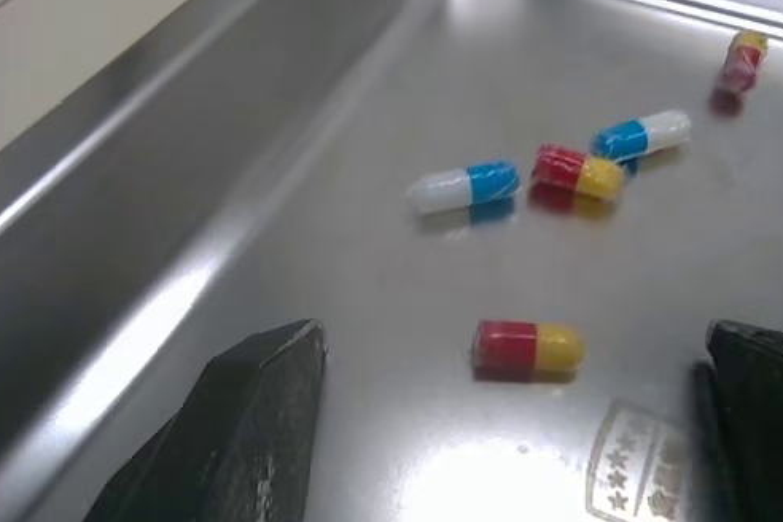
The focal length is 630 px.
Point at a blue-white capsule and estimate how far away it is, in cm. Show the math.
Location: (483, 183)
Edges: (408, 199), (518, 176)
Size in pixels = sqrt((518 - 408)^2 + (199 - 176)^2) = 112 px
Physical size ≈ 2.2 cm
Distance = focal length * physical size / size in pixels = 630 * 2.2 / 112 = 12.4 cm
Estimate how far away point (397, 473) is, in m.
0.092
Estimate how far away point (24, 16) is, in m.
0.160
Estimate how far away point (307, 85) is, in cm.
14.0
